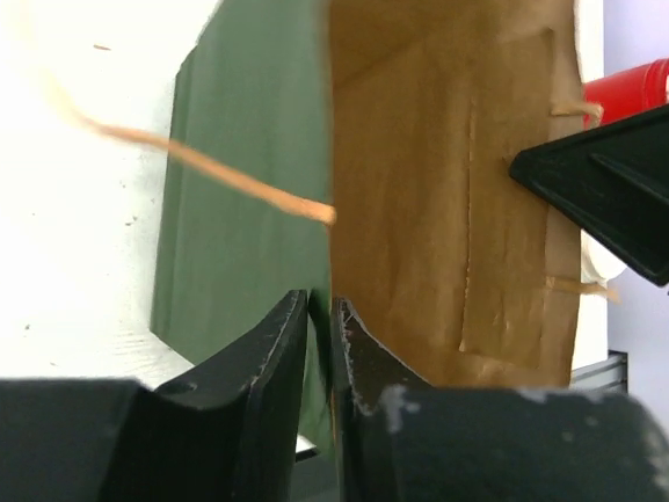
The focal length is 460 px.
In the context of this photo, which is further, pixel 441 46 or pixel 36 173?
pixel 36 173

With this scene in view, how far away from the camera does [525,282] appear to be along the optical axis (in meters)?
0.21

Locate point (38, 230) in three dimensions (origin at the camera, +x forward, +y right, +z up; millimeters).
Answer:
(314, -206, 15)

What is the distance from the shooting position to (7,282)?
1.001 ft

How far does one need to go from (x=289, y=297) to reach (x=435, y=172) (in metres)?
0.13

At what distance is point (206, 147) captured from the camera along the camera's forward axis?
0.823 ft

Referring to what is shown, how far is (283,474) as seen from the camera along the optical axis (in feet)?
0.34

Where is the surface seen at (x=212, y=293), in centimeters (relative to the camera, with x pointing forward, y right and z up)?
(23.5, -6.3, -2.2)

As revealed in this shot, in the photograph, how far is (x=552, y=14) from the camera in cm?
19.7

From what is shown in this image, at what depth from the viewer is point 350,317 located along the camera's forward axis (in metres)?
0.12

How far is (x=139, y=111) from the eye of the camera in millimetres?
349

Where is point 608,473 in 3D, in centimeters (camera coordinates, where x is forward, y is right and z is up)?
(3.0, 1.8, -1.5)

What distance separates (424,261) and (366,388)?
169 millimetres

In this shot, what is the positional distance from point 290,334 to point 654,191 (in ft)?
0.45

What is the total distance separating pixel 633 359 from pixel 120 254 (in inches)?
30.61

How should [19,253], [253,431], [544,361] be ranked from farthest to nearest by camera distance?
[19,253] → [544,361] → [253,431]

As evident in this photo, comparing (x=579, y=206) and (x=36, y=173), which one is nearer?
(x=579, y=206)

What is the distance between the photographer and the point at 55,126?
1.046ft

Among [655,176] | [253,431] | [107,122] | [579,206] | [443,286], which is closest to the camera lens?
[253,431]

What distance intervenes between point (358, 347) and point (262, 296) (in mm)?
91

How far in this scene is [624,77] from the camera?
0.54 meters

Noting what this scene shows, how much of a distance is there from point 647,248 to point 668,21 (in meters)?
0.71
